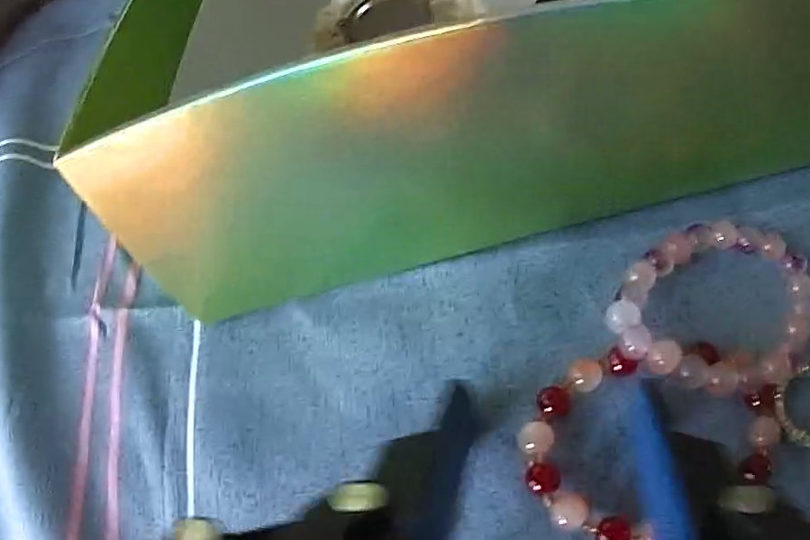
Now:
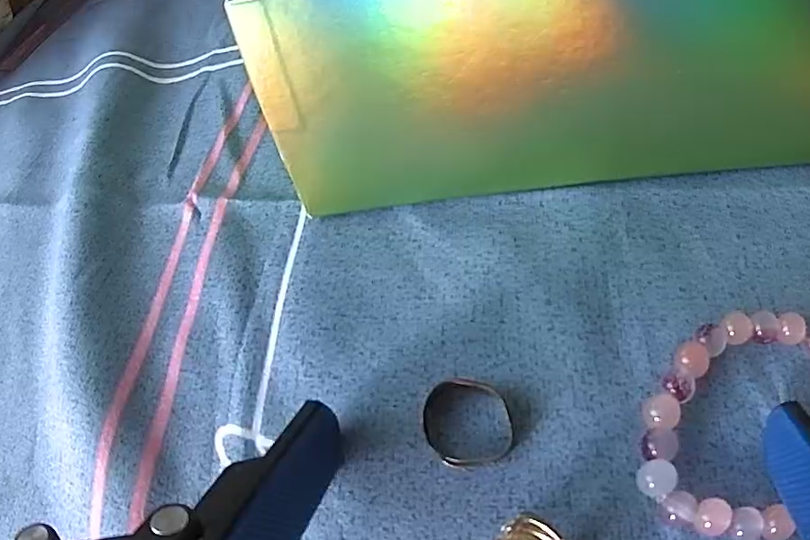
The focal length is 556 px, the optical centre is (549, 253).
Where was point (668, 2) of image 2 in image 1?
[518, 70]
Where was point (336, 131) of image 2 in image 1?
[200, 253]
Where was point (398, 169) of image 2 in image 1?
[272, 274]
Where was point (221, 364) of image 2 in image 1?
[151, 488]
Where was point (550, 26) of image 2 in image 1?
[395, 117]
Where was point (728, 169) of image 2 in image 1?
[623, 211]
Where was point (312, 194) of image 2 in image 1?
[197, 304]
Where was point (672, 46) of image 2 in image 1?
[532, 113]
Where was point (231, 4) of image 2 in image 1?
[60, 162]
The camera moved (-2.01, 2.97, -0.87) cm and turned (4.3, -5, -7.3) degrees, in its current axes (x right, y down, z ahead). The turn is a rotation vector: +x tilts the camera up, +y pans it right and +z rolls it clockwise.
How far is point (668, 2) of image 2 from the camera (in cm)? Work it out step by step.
Same point in image 1: (518, 70)
Lens distortion: too large to triangulate
Depth ≈ 11.6 cm
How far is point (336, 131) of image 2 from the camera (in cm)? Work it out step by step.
Same point in image 1: (200, 253)
Lens distortion: too large to triangulate
Depth ≈ 13.1 cm
